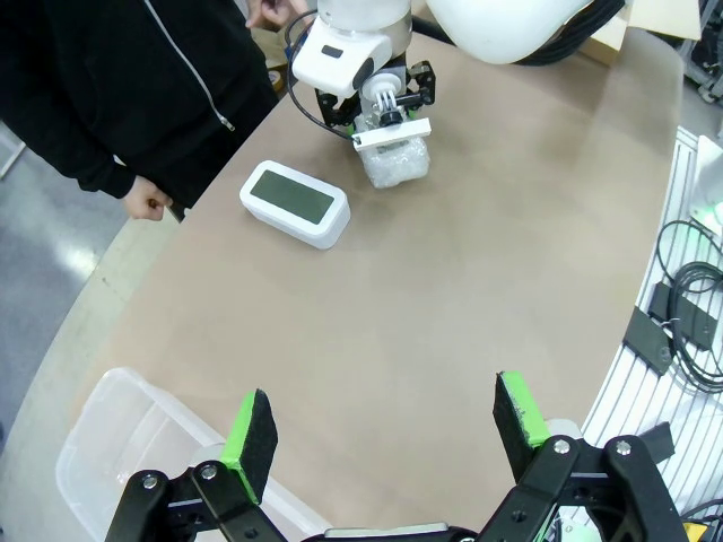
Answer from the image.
### how far away is point (242, 293) from the camera in this shot
A) 155.5in
B) 78.7in
C) 39.9in
D) 20.2in
D

### Work out how far point (540, 185) is from the camera's viewpoint.
A) 13.2in
B) 19.9in
B

### Roughly how far is point (267, 189) from point (540, 185) in the actual scene?
A) 14.2in
B) 27.7in
C) 53.8in
A

### what is the distance from camera to point (278, 67) minus the distance to point (267, 189)
A) 52.6in
B) 115.4in
A

